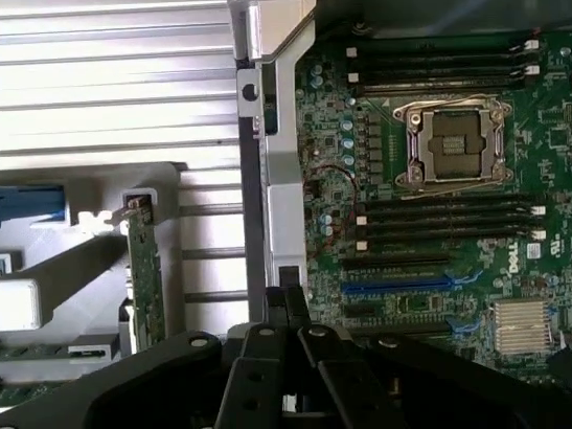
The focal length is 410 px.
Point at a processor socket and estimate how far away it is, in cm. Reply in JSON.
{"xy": [454, 135], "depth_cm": 34.5}
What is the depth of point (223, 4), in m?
0.357
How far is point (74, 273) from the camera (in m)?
0.285
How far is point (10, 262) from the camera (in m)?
0.348
